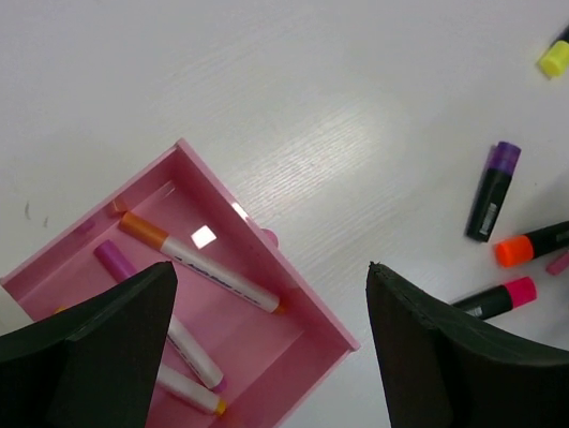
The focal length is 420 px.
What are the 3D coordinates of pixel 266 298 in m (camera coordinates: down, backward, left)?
(0.057, -0.281, 0.012)

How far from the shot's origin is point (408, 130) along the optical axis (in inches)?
16.57

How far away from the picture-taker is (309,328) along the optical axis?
28.4 centimetres

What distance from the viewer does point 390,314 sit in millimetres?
117

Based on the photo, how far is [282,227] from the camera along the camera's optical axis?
0.383 meters

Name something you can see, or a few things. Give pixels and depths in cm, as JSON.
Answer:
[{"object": "orange-tipped pen", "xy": [201, 266], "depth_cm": 27.4}]

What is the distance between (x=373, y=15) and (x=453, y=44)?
0.307ft

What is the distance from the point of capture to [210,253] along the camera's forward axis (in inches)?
11.09

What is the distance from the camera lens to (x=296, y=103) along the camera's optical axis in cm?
39.6

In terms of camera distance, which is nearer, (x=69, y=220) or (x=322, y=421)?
(x=69, y=220)

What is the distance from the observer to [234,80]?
0.384 metres

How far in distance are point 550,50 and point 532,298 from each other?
271 millimetres

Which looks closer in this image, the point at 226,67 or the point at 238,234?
the point at 238,234

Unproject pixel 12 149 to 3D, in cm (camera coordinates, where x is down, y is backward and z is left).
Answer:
(-5.2, -33.7, 22.0)

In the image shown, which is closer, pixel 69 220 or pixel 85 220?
pixel 85 220

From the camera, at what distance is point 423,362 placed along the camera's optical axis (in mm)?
89

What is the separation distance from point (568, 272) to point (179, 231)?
42.1cm

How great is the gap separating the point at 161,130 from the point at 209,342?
19.0 cm
